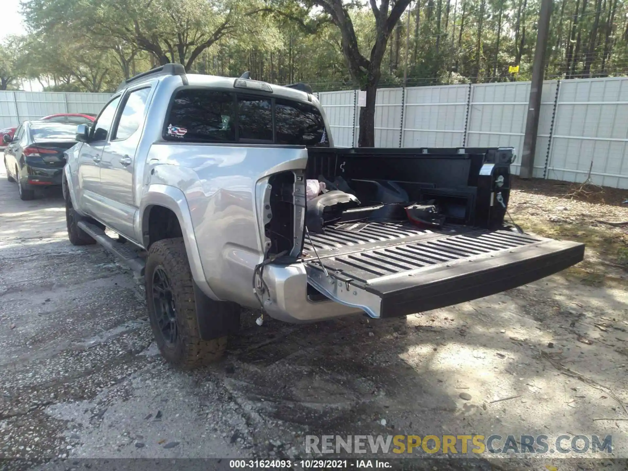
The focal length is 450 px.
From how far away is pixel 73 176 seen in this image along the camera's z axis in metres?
5.53

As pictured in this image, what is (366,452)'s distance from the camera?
2.42 meters

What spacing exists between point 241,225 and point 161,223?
138 centimetres

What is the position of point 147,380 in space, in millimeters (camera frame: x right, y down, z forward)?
(-1117, 972, 3039)

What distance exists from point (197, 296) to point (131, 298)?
1938mm

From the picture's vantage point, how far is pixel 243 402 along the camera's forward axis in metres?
2.79

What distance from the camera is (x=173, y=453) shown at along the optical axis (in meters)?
2.38

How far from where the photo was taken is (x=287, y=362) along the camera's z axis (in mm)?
3254

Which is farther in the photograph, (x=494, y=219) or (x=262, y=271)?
(x=494, y=219)

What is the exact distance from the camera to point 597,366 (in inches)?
129

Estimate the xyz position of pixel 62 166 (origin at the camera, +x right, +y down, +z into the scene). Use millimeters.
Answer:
(-5063, -1380, 9117)

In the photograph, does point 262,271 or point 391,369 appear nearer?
point 262,271

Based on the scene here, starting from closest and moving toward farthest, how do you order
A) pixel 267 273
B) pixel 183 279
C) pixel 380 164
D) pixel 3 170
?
1. pixel 267 273
2. pixel 183 279
3. pixel 380 164
4. pixel 3 170

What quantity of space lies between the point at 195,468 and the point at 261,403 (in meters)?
0.59

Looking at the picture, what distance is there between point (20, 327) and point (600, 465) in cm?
423

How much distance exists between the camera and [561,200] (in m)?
9.24

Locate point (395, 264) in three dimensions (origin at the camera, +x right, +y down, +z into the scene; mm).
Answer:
(476, 168, 2652)

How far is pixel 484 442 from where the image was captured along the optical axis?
2.50 m

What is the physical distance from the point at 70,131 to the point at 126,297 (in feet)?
22.7

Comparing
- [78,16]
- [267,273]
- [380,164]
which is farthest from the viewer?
[78,16]

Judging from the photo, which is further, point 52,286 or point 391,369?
point 52,286

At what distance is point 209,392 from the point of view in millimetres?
2906

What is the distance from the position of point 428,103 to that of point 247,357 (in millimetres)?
12562
